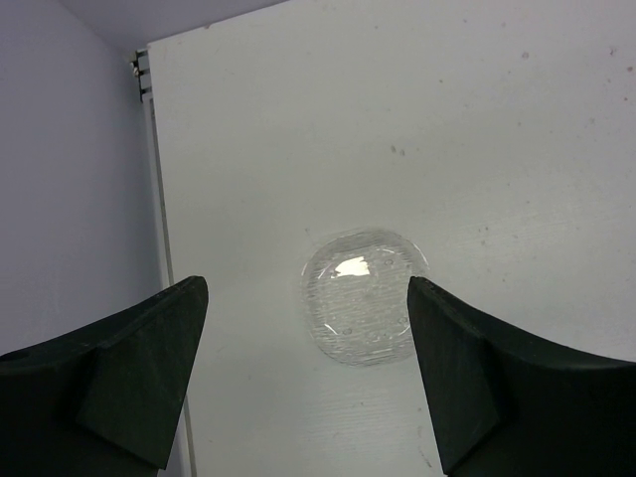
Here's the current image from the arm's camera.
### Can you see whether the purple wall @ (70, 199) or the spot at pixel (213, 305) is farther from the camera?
spot at pixel (213, 305)

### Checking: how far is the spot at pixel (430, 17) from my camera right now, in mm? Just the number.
464

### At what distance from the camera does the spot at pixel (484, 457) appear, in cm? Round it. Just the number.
8

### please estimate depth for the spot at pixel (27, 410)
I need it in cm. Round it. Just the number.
6

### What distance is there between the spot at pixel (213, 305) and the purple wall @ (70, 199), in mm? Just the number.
189

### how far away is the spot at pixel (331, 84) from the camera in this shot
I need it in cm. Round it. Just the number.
47

